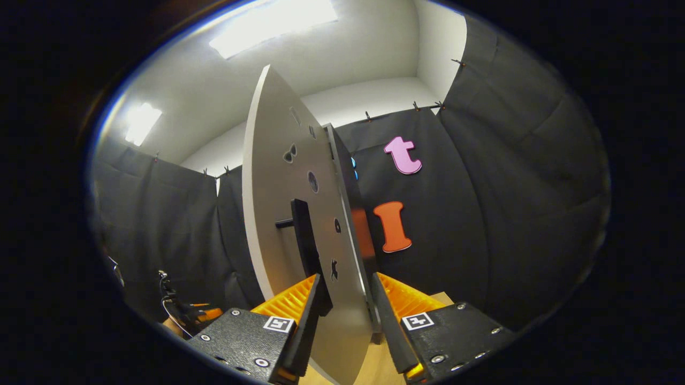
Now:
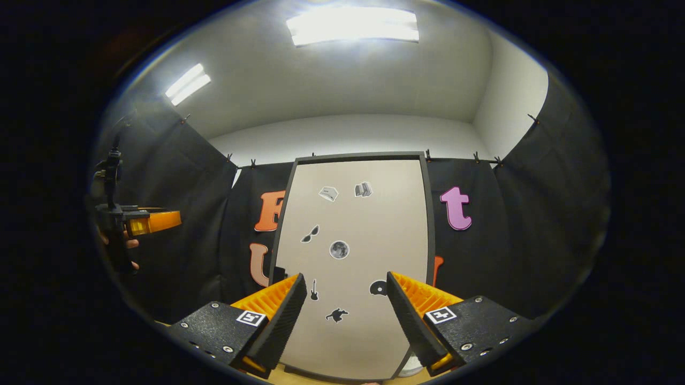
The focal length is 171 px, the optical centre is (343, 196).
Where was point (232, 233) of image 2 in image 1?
[231, 235]
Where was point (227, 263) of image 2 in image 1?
[235, 260]
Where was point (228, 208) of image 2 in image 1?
[220, 215]
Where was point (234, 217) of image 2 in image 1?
[227, 220]
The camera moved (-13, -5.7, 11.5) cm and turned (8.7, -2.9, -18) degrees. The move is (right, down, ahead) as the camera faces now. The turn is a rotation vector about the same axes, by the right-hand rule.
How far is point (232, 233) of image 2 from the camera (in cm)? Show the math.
Match in image 1: (231, 235)
Lens distortion: too large to triangulate
Depth ≈ 82.8 cm
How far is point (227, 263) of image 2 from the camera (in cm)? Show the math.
Match in image 1: (235, 260)
Lens distortion: too large to triangulate
Depth ≈ 72.4 cm
